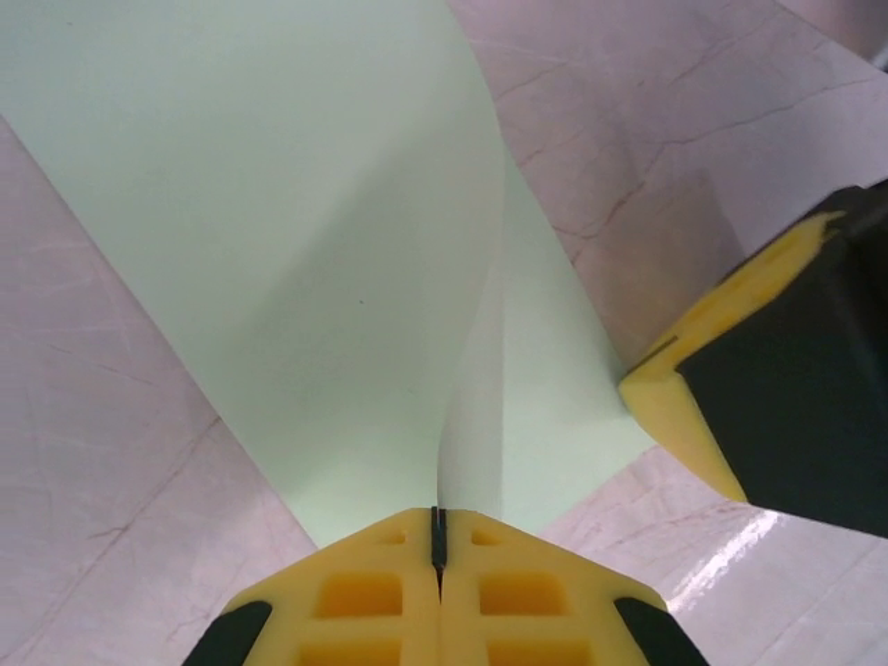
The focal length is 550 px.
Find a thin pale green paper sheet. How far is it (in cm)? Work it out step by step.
Position in the image: (292, 174)
Edge pixels: (169, 339), (492, 106)
Size in pixels = sqrt((492 - 169)^2 + (339 - 106)^2) = 398 px
Physical size: about 9.6 cm
Depth = focal length * physical size / size in pixels = 550 * 9.6 / 398 = 13.3 cm
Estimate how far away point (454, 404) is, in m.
0.143
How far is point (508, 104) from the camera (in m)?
0.138
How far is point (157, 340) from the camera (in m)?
0.123
